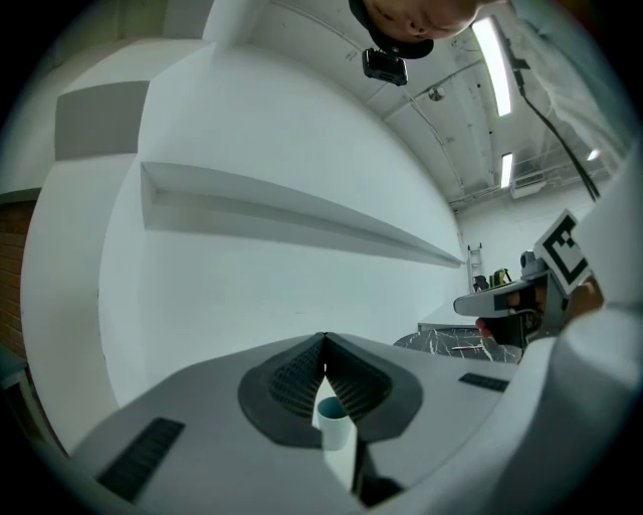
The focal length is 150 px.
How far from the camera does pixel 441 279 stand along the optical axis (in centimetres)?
181.6

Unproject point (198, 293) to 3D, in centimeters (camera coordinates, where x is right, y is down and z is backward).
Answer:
(-39.1, 11.3, -40.0)

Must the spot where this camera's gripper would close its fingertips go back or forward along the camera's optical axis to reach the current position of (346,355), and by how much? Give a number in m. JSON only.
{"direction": "back", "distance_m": 0.028}

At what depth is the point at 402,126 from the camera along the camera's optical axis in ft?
4.851

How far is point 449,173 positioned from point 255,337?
3696 millimetres

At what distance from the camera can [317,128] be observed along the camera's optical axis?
0.636 meters

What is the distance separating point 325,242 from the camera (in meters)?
0.718

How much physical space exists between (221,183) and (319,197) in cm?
34.6

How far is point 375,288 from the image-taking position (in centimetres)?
88.3

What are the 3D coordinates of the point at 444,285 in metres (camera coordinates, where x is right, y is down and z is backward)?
(1.846, 0.409, -1.879)

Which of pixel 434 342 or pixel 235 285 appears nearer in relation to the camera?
pixel 235 285

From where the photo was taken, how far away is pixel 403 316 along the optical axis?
3.436 feet

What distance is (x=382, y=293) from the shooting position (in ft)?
3.015

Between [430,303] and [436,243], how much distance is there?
0.659m

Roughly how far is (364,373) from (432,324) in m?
1.476

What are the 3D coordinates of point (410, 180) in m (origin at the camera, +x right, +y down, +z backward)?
(0.898, -0.777, -1.297)

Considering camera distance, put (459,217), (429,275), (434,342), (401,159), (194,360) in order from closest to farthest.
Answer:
(194,360), (434,342), (401,159), (429,275), (459,217)

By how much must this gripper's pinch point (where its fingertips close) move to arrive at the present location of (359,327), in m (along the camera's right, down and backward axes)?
(0.198, 0.323, -0.653)

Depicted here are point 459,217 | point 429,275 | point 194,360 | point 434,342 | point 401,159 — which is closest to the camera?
point 194,360

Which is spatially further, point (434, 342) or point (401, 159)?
point (401, 159)

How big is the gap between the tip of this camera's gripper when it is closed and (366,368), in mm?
46

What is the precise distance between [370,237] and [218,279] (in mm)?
835

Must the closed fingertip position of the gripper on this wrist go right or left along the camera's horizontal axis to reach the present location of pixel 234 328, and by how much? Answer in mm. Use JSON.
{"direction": "left", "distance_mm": 299}

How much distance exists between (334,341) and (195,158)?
546mm

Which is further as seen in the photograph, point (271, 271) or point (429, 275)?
point (429, 275)

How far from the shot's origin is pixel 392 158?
1.148m

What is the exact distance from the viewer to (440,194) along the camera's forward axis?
8.023 feet
